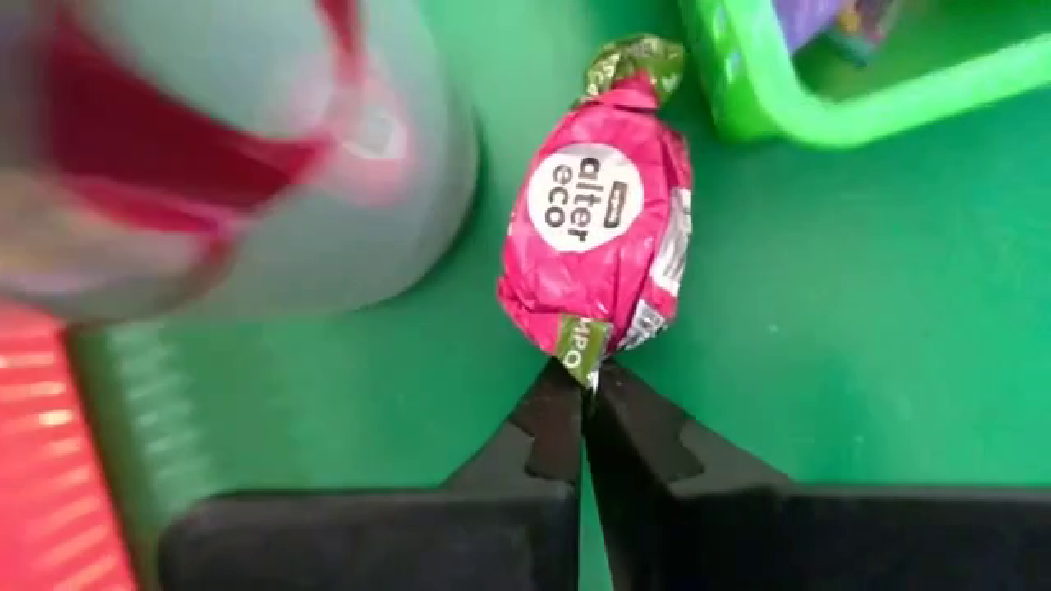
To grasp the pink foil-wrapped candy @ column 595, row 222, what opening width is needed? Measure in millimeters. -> 32 millimeters
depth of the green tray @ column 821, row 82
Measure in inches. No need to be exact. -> 4 inches
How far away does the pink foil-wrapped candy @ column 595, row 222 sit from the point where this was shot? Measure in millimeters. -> 95 millimeters
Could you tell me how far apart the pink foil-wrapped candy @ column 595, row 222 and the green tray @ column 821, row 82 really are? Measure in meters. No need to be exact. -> 0.06 meters
